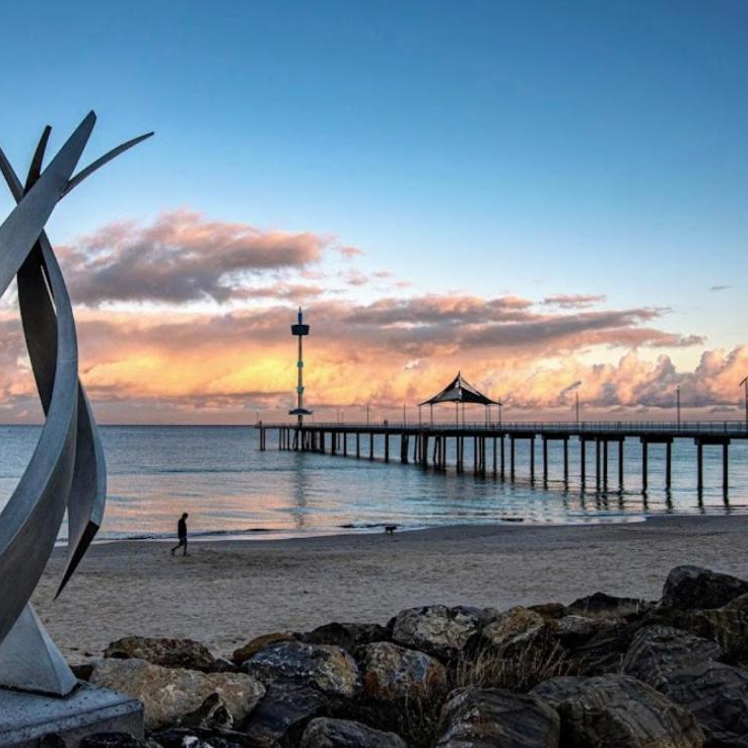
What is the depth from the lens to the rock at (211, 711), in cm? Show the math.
Edges: (180, 722), (234, 722)
Physical size across the view ≈ 38.0 cm
Size in pixels = 234 - 180 = 54 px
Focal length ≈ 970 px
Depth = focal length * physical size / size in pixels = 970 * 38.0 / 54 = 682.6 cm
